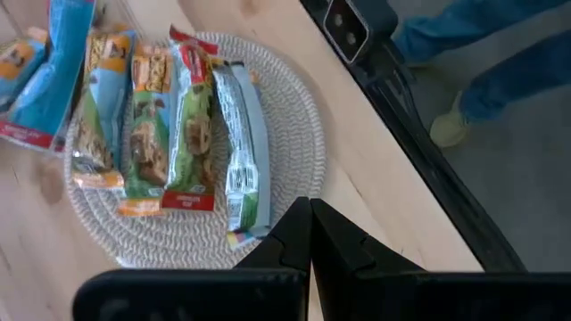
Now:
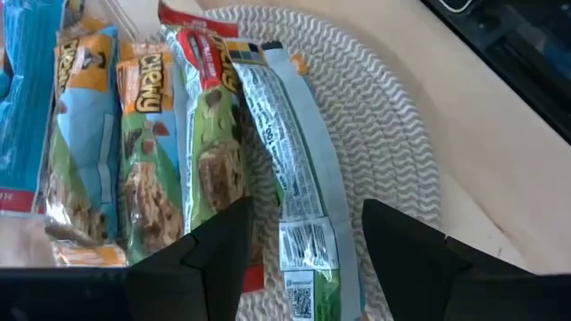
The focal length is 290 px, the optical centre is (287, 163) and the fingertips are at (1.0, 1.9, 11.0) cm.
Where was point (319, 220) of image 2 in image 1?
[251, 166]
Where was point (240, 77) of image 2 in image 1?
[216, 79]
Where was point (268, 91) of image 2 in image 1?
[232, 90]
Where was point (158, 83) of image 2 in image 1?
[161, 75]
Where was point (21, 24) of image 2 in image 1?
[64, 17]
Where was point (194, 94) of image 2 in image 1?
[184, 85]
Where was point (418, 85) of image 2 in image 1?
[325, 102]
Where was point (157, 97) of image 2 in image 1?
[160, 83]
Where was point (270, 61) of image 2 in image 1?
[235, 73]
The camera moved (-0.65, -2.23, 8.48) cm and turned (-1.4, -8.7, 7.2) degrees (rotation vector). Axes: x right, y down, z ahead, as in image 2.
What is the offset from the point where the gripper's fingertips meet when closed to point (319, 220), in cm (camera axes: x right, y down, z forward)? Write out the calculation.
In image 1: (251, 166)
Lens distortion: small
Without the rotation = (251, 166) rotated by (1.4, 8.7, -7.2) degrees = (295, 161)
Parallax in y = 161 − 220 = -59 px
Pixels from centre = 161 − 163 = -2 px
Depth = (focal length × move down − pixels from centre × move ahead) / parallax = (290 × (-2.23) − (-2) × 8.48) / (-59) = (-646.7 − (-16.96)) / (-59) = -629.74 / (-59) = 10.7 cm
Right of the camera = (x − centre x) × depth / focal length = (319 − 287) × 10.7 / 290 = 1.2 cm
Down from the camera = (y − centre y) × depth / focal length = (220 − 163) × 10.7 / 290 = 2.1 cm
From the fingertips = (right, down, depth) − fingertips = (1.2, 2.1, 10.7) − (1.0, 1.9, 11.0) = (0.2, 0.2, -0.3) cm
Would closing now pinch that exact spot? yes
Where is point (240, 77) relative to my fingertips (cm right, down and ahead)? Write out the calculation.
In image 1: (216, 79)
Lens distortion: small, but the parallax is too slight for a reliable depth
Depth by eye ≈ 11.8 cm
Right of the camera = (x − centre x) × depth / focal length = (240 − 287) × 11.8 / 290 = -1.9 cm
Down from the camera = (y − centre y) × depth / focal length = (77 − 163) × 11.8 / 290 = -3.5 cm
From the fingertips = (right, down, depth) − fingertips = (-1.9, -3.5, 11.8) − (1.0, 1.9, 11.0) = (-2.9, -5.4, 0.8) cm
Would closing now pinch that exact spot? no
